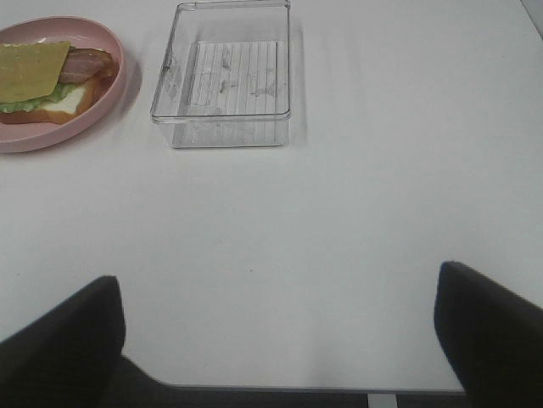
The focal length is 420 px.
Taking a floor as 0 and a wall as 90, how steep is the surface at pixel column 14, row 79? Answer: ~5°
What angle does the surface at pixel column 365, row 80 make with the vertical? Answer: ~90°
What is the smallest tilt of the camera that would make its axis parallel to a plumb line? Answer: ~32°
